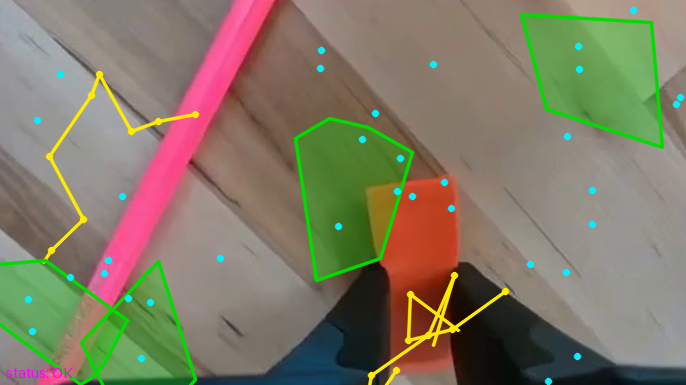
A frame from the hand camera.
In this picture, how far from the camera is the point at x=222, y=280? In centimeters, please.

approx. 10.6 cm

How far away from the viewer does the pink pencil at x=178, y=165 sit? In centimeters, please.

approx. 9.6 cm

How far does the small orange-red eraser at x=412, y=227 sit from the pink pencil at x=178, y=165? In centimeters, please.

approx. 5.1 cm

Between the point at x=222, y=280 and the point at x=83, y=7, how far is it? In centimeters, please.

approx. 6.3 cm

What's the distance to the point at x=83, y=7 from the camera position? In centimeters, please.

approx. 9.5 cm

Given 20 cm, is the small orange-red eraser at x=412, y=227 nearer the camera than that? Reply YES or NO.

YES

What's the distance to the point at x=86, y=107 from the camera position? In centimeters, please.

approx. 9.9 cm

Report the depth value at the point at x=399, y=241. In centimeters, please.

approx. 9.7 cm

